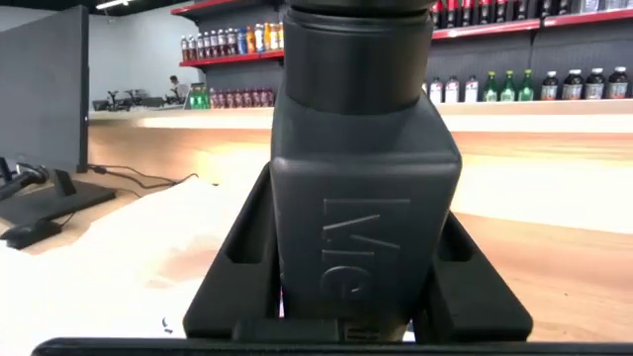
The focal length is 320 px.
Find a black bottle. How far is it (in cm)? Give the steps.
Location: (366, 162)
Opposite edges: (271, 169), (459, 171)
Apparent size = √((459 − 271)² + (171 − 169)²) = 188 px
True size ≈ 3.5 cm
Depth = focal length × true size / apparent size = 320 × 3.5 / 188 = 6.0 cm
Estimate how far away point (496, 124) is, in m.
0.383
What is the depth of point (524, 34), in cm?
164.6
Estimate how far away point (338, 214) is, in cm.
6.5
